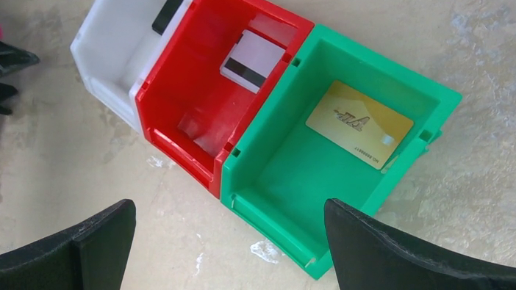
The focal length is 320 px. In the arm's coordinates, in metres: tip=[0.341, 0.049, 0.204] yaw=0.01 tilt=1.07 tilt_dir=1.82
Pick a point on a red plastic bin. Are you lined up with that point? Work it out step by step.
Red plastic bin: at (197, 108)
Going straight down, the gripper lands at: (306, 208)
Offset right in the image ≈ -0.123 m
Offset up in the image ≈ 0.118 m
Image right, in the arm's axes = (cos(yaw), sin(yaw)) = (cos(0.01), sin(0.01)) = (1.000, 0.010)
Image up, in the arm's axes = (-sin(yaw), cos(yaw)) = (-0.010, 1.000)
Move = offset right · image right + offset up · image up = -0.123 · (1.000, 0.010) + 0.118 · (-0.010, 1.000) = (-0.124, 0.117) m
Goal = tip + move = (0.341, 0.049) + (-0.124, 0.117) = (0.217, 0.166) m
Length of the move = √((-0.124)² + 0.117²) = 0.170 m
Lined up (within 0.02 m)? 0.170 ≥ 0.02, so no
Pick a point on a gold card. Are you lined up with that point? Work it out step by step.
Gold card: at (350, 118)
Going straight down, the gripper lands at: (306, 208)
Offset right in the image ≈ 0.047 m
Offset up in the image ≈ 0.088 m
Image right, in the arm's axes = (cos(yaw), sin(yaw)) = (cos(0.01), sin(0.01)) = (1.000, 0.010)
Image up, in the arm's axes = (-sin(yaw), cos(yaw)) = (-0.010, 1.000)
Move = offset right · image right + offset up · image up = 0.047 · (1.000, 0.010) + 0.088 · (-0.010, 1.000) = (0.046, 0.088) m
Goal = tip + move = (0.341, 0.049) + (0.046, 0.088) = (0.387, 0.137) m
Length of the move = √(0.046² + 0.088²) = 0.099 m
Lined up (within 0.02 m)? 0.099 ≥ 0.02, so no
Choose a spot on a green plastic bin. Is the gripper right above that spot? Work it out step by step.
Green plastic bin: at (289, 170)
Going straight down, the gripper lands at: (306, 208)
Offset right in the image ≈ -0.016 m
Offset up in the image ≈ 0.039 m
Image right, in the arm's axes = (cos(yaw), sin(yaw)) = (cos(0.01), sin(0.01)) = (1.000, 0.010)
Image up, in the arm's axes = (-sin(yaw), cos(yaw)) = (-0.010, 1.000)
Move = offset right · image right + offset up · image up = -0.016 · (1.000, 0.010) + 0.039 · (-0.010, 1.000) = (-0.016, 0.039) m
Goal = tip + move = (0.341, 0.049) + (-0.016, 0.039) = (0.325, 0.088) m
Length of the move = √((-0.016)² + 0.039²) = 0.042 m
Lined up (within 0.02 m)? 0.042 ≥ 0.02, so no
